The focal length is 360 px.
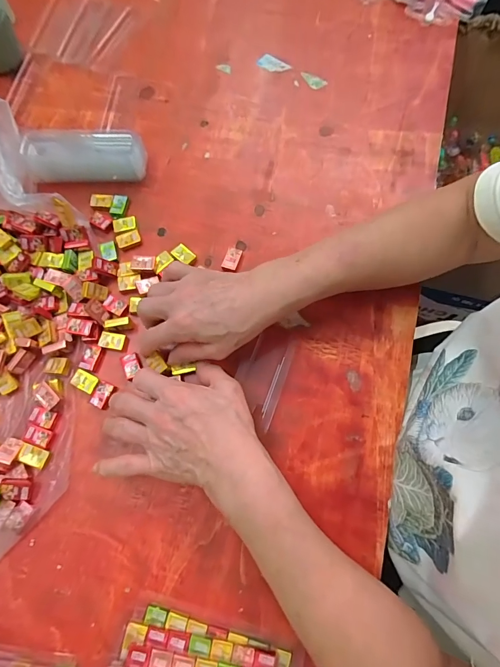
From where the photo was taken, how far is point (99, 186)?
43.4 centimetres

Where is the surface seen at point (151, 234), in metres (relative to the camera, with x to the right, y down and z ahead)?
(-0.115, -0.115, 0.417)

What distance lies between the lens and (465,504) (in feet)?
0.74

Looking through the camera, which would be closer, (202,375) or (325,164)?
(202,375)

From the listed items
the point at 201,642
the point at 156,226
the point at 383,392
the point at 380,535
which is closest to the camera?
the point at 201,642

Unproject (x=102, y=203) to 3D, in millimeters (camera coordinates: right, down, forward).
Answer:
(-174, -153, 422)

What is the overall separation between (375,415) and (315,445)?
65 millimetres

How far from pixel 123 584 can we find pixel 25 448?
0.495 ft

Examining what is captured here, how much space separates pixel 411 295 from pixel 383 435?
0.482 feet

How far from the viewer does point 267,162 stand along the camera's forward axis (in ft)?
1.45

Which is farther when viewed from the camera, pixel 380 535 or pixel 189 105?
pixel 189 105

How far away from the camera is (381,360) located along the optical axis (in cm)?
36.0

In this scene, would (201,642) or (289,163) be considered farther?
(289,163)

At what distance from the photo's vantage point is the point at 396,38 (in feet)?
1.65

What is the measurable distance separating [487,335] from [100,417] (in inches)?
13.75

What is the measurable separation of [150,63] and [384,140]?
334mm

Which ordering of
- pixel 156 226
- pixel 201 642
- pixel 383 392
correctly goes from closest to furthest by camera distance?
pixel 201 642 → pixel 383 392 → pixel 156 226

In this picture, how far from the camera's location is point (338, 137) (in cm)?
45.0

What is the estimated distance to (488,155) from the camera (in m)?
0.80

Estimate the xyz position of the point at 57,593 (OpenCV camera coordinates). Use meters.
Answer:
(-0.166, 0.224, 0.309)

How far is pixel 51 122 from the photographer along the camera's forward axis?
0.47 metres

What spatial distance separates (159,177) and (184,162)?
3.9 centimetres

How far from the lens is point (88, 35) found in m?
0.53
